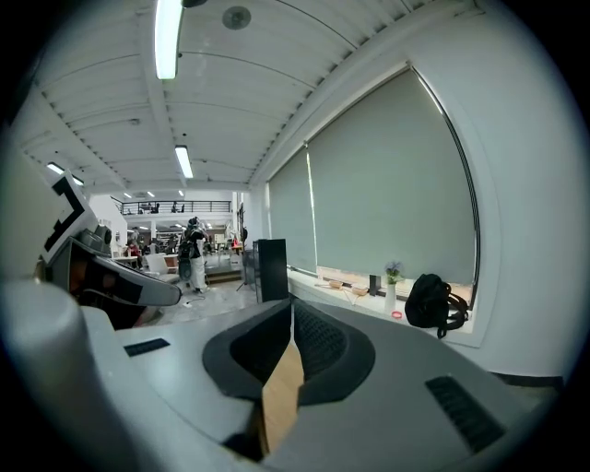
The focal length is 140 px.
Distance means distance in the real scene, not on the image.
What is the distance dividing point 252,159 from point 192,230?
6.642 ft

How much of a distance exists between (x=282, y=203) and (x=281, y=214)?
22.6cm

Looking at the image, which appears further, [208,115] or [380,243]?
[208,115]

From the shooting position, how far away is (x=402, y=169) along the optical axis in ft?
3.00

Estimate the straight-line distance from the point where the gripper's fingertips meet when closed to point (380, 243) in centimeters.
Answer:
129.9

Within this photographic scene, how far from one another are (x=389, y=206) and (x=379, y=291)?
835 mm

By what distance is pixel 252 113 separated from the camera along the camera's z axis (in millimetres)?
1585

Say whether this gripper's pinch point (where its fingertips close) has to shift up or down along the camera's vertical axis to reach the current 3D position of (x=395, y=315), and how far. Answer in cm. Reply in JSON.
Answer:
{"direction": "down", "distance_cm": 57.5}

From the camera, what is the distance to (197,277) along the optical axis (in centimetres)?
247.7

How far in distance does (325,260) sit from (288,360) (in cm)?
134.9

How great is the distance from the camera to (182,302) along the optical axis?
188.8cm

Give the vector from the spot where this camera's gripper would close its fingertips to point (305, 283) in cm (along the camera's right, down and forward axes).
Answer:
(14.9, 65.8, 178.1)

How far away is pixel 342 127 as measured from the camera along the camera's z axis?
4.491 feet

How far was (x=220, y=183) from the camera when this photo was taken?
12.040ft

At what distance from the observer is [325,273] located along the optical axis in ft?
6.16

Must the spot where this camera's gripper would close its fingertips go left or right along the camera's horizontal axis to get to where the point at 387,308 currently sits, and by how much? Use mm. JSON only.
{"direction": "right", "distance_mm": 754}

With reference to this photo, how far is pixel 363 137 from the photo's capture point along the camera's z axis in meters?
1.17

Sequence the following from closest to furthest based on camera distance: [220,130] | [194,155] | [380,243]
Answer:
[380,243]
[220,130]
[194,155]

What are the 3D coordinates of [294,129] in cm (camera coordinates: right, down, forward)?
(-1.4, -155.7, 181.3)

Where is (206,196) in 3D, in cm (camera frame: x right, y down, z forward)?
(-343.9, -140.7, 479.7)

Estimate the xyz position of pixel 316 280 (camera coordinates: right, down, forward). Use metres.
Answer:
(0.307, 0.693, 1.947)

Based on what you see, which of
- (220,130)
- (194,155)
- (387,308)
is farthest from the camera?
(194,155)

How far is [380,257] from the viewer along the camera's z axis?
115.0cm

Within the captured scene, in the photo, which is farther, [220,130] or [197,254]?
[197,254]

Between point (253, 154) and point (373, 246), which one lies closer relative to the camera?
point (373, 246)

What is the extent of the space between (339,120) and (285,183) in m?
1.51

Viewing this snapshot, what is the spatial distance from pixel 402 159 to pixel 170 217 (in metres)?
6.77
